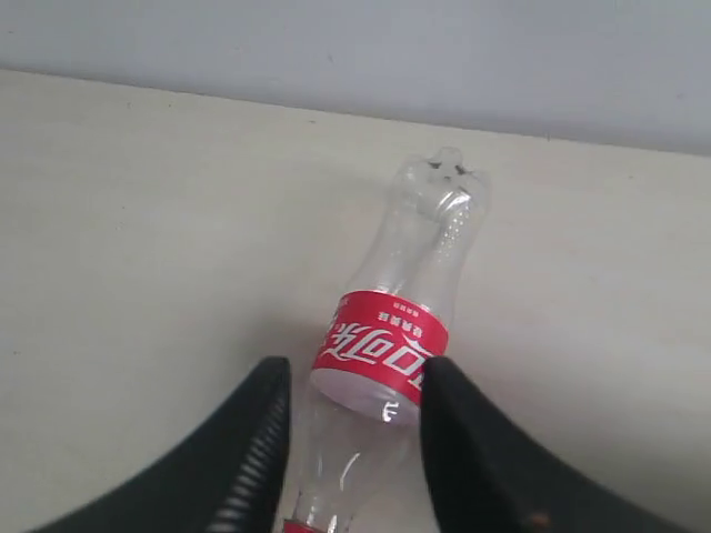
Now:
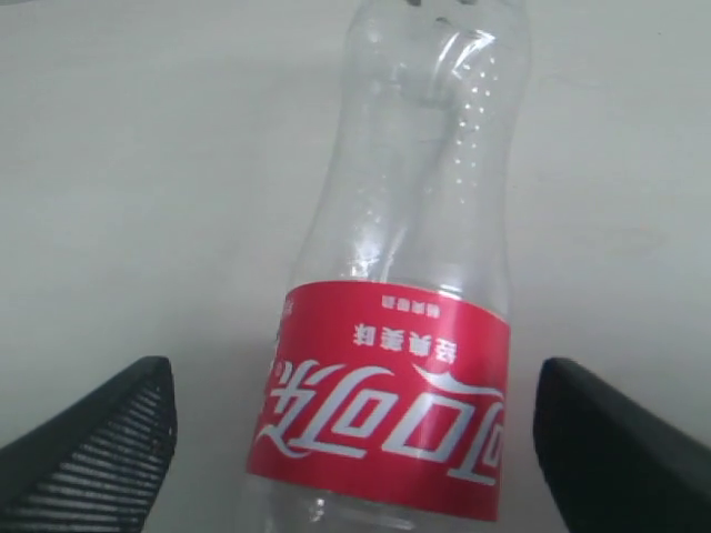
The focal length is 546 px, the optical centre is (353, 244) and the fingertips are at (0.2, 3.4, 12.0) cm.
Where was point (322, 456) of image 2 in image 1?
[356, 361]
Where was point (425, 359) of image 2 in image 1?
[408, 332]
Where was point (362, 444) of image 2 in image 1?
[375, 359]
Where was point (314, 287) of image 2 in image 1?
[361, 292]
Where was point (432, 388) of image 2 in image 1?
[409, 345]
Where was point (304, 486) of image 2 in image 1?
[346, 371]
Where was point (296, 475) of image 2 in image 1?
[343, 367]
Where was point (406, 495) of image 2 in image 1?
[389, 383]
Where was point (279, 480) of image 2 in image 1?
[334, 368]
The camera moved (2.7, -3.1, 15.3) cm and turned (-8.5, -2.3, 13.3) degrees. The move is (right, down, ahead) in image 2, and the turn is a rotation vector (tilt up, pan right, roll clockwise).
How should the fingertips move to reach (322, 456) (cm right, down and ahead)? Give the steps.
In image 1: (356, 361)
Lens distortion: small
With the camera's turn undone = (356, 361) rotated by (8.5, 2.3, -13.3) degrees = (395, 273)
Shift in y = 273 - 456 = -183 px
Pixels from centre = 273 - 244 = 29 px
Depth = (focal length · move down - pixels from centre · move ahead) / shift = (546 · (-3.1) - 29 · 15.3) / (-183) = (-1692.6 - 443.7) / (-183) = -2136.3 / (-183) = 11.7 cm
Right of the camera = (x - centre x) · depth / focal length = (322 - 353) · 11.7 / 546 = -0.7 cm
Down from the camera = (y - centre y) · depth / focal length = (456 - 244) · 11.7 / 546 = 4.5 cm
Offset = (right, down, depth) - fingertips = (-0.7, 4.5, 11.7) - (0.2, 3.4, 12.0) = (-0.9, 1.1, -0.3) cm
Between the fingers? yes
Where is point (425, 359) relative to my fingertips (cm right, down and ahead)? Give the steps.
In image 1: (408, 332)
Lens distortion: small
With the camera's turn undone = (408, 332) rotated by (8.5, 2.3, -13.3) degrees = (439, 234)
Shift in y = 234 - 359 = -125 px
Pixels from centre = 234 - 244 = -10 px
Depth = (focal length · move down - pixels from centre · move ahead) / shift = (546 · (-3.1) - (-10) · 15.3) / (-125) = (-1692.6 - (-153)) / (-125) = -1539.6 / (-125) = 12.3 cm
Right of the camera = (x - centre x) · depth / focal length = (425 - 353) · 12.3 / 546 = 1.6 cm
Down from the camera = (y - centre y) · depth / focal length = (359 - 244) · 12.3 / 546 = 2.6 cm
Offset = (right, down, depth) - fingertips = (1.6, 2.6, 12.3) - (0.2, 3.4, 12.0) = (1.4, -0.8, 0.3) cm
Between the fingers? maybe
